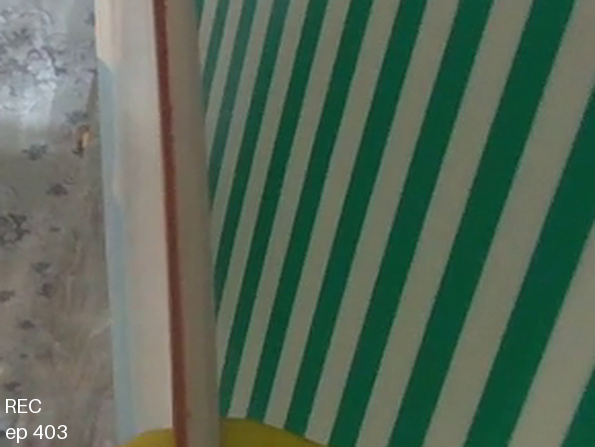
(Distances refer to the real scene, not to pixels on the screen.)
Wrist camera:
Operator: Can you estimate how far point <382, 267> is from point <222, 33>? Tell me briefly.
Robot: The 3D distance between point <222, 33> and point <382, 267> comes to 11.5 cm.
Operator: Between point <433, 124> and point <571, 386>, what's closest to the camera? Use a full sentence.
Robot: Comparing how far point <433, 124> and point <571, 386> are from the camera, the nearer is point <571, 386>.
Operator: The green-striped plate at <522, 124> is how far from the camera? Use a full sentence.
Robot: The camera depth at the green-striped plate at <522, 124> is 16.4 cm.
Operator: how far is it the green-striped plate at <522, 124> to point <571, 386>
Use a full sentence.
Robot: The segment joining the green-striped plate at <522, 124> and point <571, 386> has a length of 5.1 cm.
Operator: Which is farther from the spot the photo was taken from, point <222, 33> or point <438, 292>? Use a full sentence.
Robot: Out of point <222, 33> and point <438, 292>, the one further from the camera is point <222, 33>.
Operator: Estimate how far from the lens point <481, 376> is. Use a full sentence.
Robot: The estimated depth of point <481, 376> from the camera is 17.4 cm.
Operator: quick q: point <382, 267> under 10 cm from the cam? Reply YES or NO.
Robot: NO
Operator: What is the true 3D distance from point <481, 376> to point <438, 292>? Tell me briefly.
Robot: Between point <481, 376> and point <438, 292>, the distance is 2.0 cm.
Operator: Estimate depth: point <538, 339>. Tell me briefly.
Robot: Point <538, 339> sits 16.2 cm from the camera.
